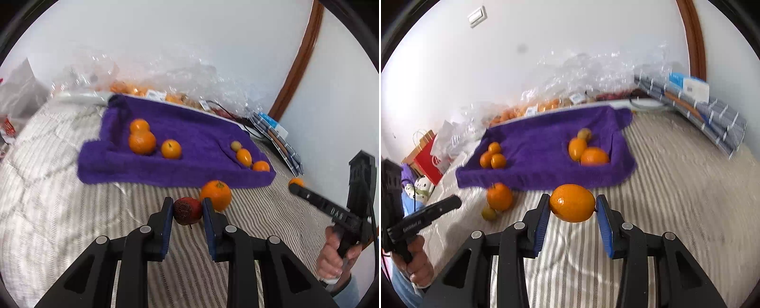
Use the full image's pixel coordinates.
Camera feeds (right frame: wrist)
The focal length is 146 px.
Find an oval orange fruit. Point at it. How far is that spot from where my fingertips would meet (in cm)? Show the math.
Where the fingertips would meet: pixel (574, 201), depth: about 12.9 cm
Oval orange fruit: pixel (572, 203), depth: about 10.4 cm
Forward = object depth - fingertip depth = 10.4 - 12.9 = -2.5 cm
Right of the fingertips: about -0.2 cm
Down from the fingertips: about -0.6 cm
Total distance = sqrt(forward^2 + right^2 + down^2) = sqrt((-2.5)^2 + (-0.2)^2 + (-0.6)^2) = 2.6 cm
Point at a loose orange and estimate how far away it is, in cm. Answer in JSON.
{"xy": [499, 196], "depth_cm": 19.0}
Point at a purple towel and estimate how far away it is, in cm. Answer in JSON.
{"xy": [544, 147], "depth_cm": 29.9}
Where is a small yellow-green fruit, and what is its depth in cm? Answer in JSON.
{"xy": [489, 213], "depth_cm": 18.7}
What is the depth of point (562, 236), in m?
0.16
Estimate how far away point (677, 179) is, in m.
0.17
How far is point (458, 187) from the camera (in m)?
0.27
